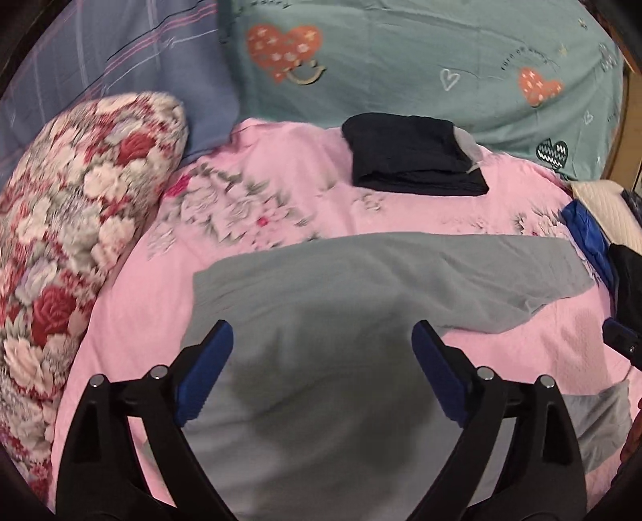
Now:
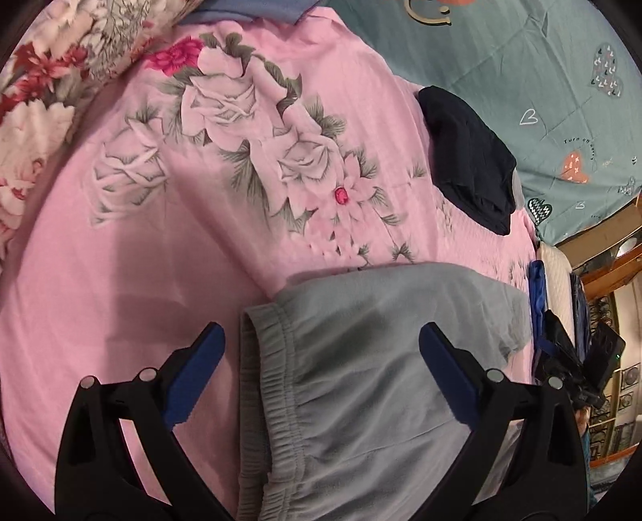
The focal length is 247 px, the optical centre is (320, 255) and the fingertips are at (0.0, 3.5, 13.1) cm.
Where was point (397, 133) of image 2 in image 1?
[312, 168]
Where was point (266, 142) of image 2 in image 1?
[221, 211]
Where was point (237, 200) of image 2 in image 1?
[204, 240]
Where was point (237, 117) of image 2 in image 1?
[208, 205]
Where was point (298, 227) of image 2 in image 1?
[234, 243]
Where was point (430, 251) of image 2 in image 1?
[345, 230]
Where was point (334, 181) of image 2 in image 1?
[256, 215]
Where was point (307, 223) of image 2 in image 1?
[240, 240]
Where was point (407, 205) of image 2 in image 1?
[316, 209]
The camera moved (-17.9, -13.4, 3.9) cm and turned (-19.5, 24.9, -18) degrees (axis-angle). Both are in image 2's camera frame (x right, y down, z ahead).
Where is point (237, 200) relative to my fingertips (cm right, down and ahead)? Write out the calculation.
Same point in image 1: (204, 240)
Lens distortion: too large to triangulate
Depth by eye ≈ 14.2 cm
Right of the camera ≈ -5.1 cm
Down from the camera ≈ -3.3 cm
From the fingertips = (right, down, depth) − fingertips = (-5.1, -3.3, 14.2) − (0.0, 3.5, 13.1) = (-5.1, -6.8, 1.1) cm
Between the fingers? no
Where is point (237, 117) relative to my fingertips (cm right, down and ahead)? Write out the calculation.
Same point in image 1: (208, 205)
Lens distortion: too large to triangulate
Depth by eye ≈ 15.2 cm
Right of the camera ≈ -6.0 cm
Down from the camera ≈ -10.1 cm
From the fingertips = (right, down, depth) − fingertips = (-6.0, -10.1, 15.2) − (0.0, 3.5, 13.1) = (-6.0, -13.6, 2.1) cm
Between the fingers? no
